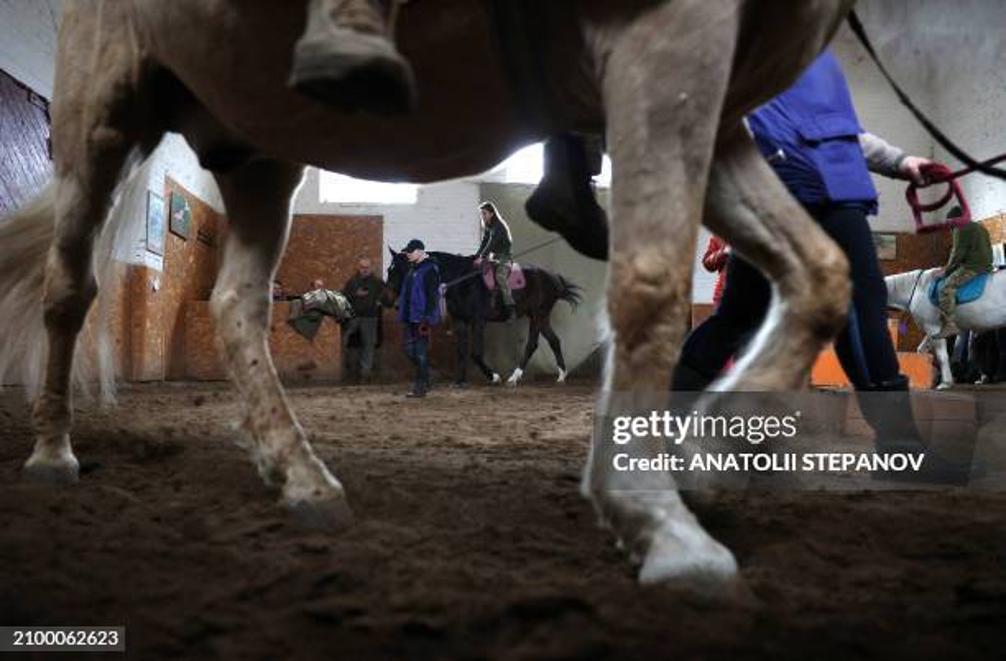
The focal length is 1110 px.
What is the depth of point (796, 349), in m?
3.278
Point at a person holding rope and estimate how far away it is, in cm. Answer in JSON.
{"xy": [840, 209], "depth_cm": 404.5}
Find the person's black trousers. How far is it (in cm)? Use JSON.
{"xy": [756, 298], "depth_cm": 408.9}
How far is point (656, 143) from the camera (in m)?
3.048
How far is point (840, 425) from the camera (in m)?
5.062
